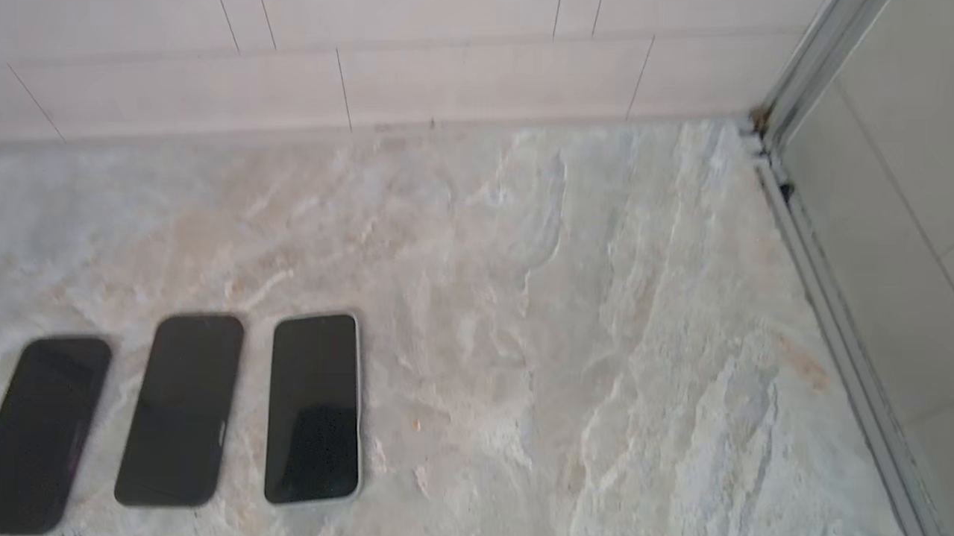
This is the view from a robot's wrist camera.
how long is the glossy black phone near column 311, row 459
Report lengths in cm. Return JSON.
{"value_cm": 14.2}
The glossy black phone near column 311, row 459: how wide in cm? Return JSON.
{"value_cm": 7.2}
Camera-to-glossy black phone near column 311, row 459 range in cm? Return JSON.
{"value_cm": 38.2}
